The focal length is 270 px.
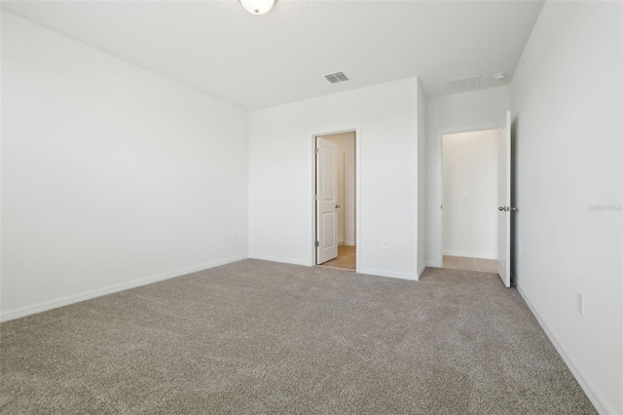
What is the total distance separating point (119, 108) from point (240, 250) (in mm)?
2614

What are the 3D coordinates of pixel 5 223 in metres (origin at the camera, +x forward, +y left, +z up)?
(2.26, 2.55, -0.13)

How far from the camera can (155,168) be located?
336 cm

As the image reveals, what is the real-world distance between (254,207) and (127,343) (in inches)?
118

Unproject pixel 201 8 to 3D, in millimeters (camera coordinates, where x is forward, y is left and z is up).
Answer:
(2211, 903, 1627)

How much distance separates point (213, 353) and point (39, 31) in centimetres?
317

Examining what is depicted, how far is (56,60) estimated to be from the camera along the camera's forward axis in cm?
254

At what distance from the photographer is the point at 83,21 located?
239cm

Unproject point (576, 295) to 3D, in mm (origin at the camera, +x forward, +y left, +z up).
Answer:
(1526, -1496, -497)

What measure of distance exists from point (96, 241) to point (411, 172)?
363 centimetres

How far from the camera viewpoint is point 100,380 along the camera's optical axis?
1.48 metres

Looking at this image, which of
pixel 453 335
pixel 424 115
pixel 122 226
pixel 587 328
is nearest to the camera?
pixel 587 328

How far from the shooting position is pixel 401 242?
11.5ft

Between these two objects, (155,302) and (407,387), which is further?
(155,302)

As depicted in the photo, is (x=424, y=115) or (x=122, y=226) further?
(x=424, y=115)

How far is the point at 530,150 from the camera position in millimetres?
2525

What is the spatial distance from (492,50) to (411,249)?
7.62 feet

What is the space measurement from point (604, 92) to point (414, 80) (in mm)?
2346

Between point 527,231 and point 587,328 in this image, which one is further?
point 527,231

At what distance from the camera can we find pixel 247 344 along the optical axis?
1.85 metres

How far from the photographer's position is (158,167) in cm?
339

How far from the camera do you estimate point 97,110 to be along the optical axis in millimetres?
2816

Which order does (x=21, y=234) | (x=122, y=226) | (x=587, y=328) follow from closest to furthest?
(x=587, y=328)
(x=21, y=234)
(x=122, y=226)
